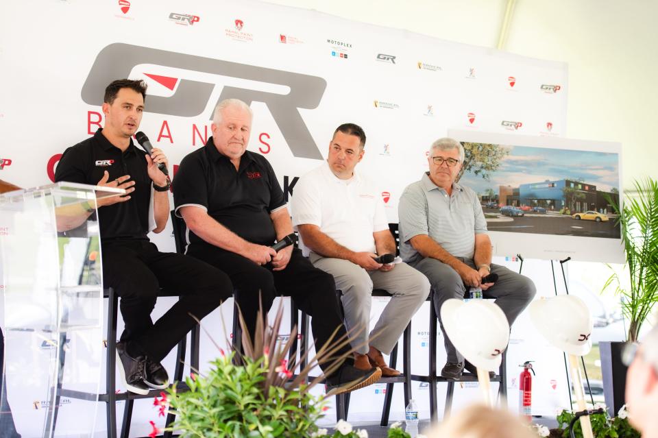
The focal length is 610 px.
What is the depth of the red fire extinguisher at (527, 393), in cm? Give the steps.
Edge pixels: (528, 361), (525, 415)
True size ≈ 35.0 cm
Size in pixels = √((528 − 525)² + (415 − 361)²) = 54 px
Distance = focal length × true size / size in pixels = 610 × 35.0 / 54 = 395.4 cm
